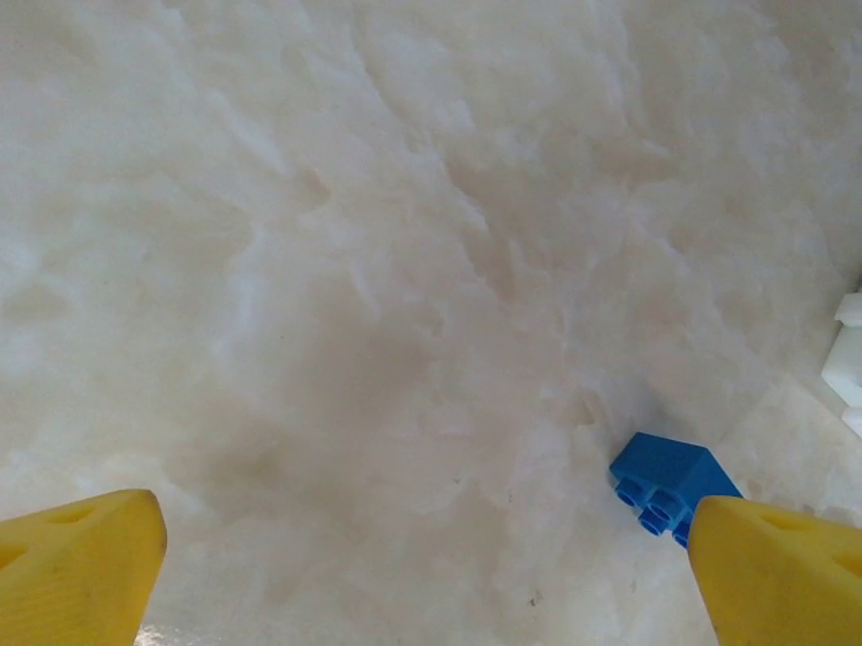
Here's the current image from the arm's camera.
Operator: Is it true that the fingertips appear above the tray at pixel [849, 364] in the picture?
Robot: no
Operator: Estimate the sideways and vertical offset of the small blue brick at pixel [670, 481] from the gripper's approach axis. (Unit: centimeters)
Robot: 8.0 cm to the right / 4.9 cm down
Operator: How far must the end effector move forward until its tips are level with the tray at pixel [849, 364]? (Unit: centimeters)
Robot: ~13.2 cm
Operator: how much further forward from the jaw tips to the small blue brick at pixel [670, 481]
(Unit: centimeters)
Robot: ~6.4 cm
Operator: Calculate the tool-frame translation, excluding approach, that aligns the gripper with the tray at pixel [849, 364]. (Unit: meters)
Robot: 0.186 m to the right / 0.043 m down
